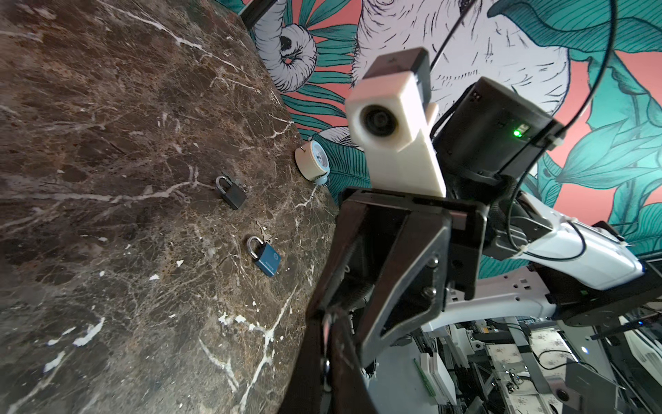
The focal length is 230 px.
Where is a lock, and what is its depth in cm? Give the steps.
Pixel: (265, 257)
Opposite edges: (248, 239), (277, 269)
Apparent size = √((277 - 248)² + (269 - 239)²) = 42 px
True size ≈ 6.2 cm
Depth = focal length × true size / apparent size = 230 × 6.2 / 42 = 34.0 cm
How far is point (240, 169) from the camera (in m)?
0.400
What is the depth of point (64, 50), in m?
0.242
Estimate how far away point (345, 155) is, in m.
0.715
